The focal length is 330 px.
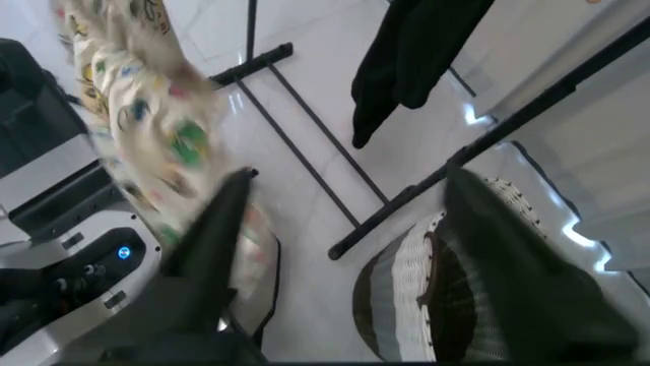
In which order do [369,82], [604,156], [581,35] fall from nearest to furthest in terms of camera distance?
[369,82], [581,35], [604,156]

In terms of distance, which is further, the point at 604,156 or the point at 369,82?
the point at 604,156

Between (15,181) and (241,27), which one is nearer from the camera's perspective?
(15,181)

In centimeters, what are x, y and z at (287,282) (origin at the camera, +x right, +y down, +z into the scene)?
(-10.3, 29.7, 99.3)

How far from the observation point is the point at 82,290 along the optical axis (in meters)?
0.447

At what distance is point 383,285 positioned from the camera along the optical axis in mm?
796

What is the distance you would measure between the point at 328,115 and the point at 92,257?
0.925 m

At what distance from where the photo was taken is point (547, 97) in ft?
1.594

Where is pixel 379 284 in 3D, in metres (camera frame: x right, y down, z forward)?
(0.143, 0.250, 0.818)

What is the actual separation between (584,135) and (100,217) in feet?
4.755

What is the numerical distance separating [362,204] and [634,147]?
2.972ft

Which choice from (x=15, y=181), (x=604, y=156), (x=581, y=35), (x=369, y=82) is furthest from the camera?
(x=604, y=156)

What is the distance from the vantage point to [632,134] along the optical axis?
3.419 feet

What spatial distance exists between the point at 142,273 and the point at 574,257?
150.2 cm

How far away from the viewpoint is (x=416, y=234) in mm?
706

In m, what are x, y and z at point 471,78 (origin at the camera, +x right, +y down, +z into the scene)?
(0.650, -0.453, 1.417)

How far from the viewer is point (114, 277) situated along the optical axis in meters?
0.465

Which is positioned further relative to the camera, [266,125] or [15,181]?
[266,125]

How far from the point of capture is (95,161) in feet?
1.578

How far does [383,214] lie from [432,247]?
429 mm

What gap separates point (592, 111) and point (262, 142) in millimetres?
1124

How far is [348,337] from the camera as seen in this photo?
97.6cm

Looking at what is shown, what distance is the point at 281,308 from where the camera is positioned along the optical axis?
3.159ft
